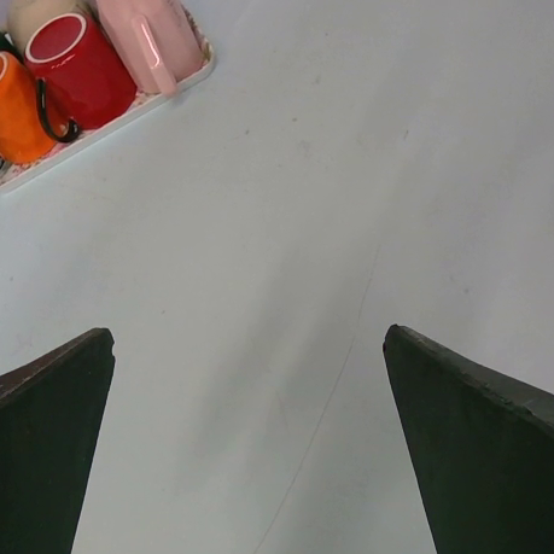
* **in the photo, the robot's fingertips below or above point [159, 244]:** below
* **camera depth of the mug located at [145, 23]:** 44.2 cm
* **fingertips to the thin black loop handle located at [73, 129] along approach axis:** 36.8 cm
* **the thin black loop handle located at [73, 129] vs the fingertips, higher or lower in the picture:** higher
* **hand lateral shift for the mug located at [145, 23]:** left: 9.9 cm
